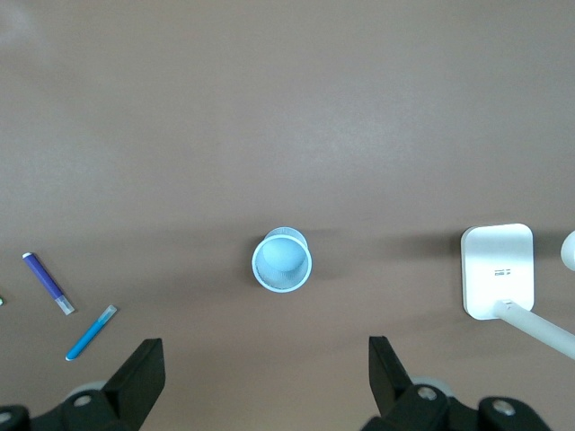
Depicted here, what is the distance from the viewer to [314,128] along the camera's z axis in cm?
58.6

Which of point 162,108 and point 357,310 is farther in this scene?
point 357,310

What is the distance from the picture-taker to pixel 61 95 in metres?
0.586

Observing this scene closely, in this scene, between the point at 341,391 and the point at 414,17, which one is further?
the point at 341,391

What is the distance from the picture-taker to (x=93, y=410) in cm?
9.9

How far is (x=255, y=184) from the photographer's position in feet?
1.967

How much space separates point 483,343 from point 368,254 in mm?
271

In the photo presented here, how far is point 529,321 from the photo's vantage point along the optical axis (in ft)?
1.691

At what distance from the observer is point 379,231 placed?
606mm

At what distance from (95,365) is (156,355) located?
0.634 meters

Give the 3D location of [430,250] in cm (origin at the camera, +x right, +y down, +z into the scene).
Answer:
(24.8, 6.0, 60.8)

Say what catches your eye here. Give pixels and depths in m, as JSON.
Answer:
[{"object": "blue cup", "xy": [280, 260], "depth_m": 0.603}, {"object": "blue marker", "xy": [91, 331], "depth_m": 0.629}]

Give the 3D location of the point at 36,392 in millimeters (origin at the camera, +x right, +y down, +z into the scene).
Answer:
(-482, 335, 657)

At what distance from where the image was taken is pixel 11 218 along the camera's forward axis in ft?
2.017

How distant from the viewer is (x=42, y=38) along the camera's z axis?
575 millimetres

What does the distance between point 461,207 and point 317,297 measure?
0.969ft

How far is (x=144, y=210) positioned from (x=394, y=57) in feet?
1.636

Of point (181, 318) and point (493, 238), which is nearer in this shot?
point (493, 238)
